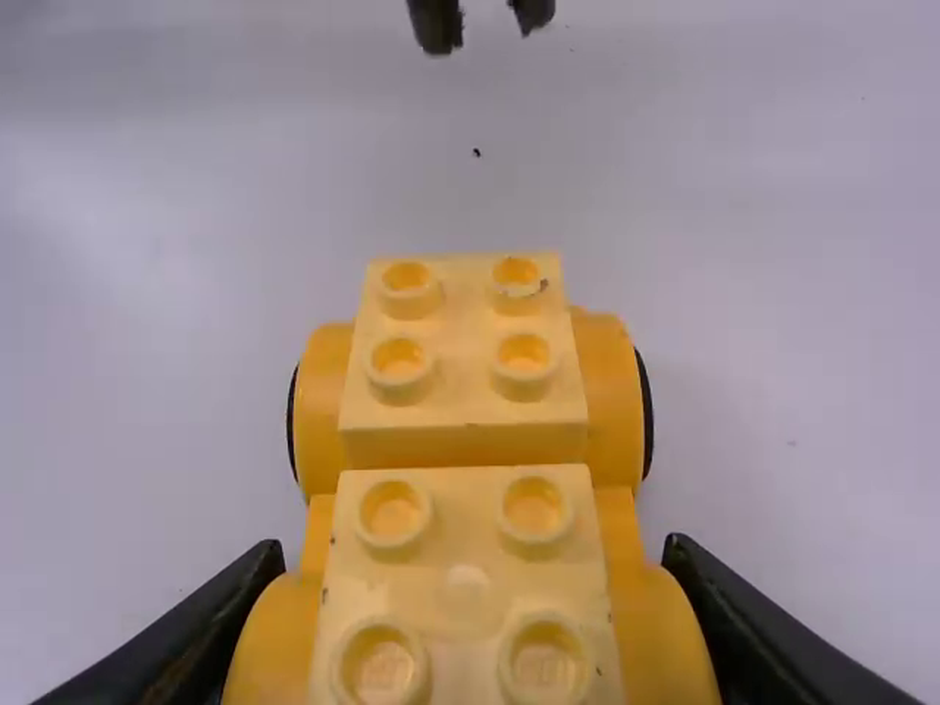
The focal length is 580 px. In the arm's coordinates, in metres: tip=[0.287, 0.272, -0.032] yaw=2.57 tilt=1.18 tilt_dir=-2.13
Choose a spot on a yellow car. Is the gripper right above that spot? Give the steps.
Yellow car: at (463, 442)
Going straight down, the gripper lands at: (476, 570)
Offset right in the image ≈ 0.000 m
Offset up in the image ≈ 0.005 m
Image right, in the arm's axes = (cos(yaw), sin(yaw)) = (cos(2.57), sin(2.57)) = (-0.841, 0.541)
Image up, in the arm's axes = (-sin(yaw), cos(yaw)) = (-0.541, -0.841)
Move = offset right × image right + offset up × image up = 0.000 × (-0.841, 0.541) + 0.005 × (-0.541, -0.841) = (-0.003, -0.004) m
Target = tip + move = (0.287, 0.272) + (-0.003, -0.004) = (0.284, 0.268) m
Distance to move = √((-0.003)² + (-0.004)²) = 0.005 m
Lined up (within 0.02 m)? 0.005 < 0.02, so yes
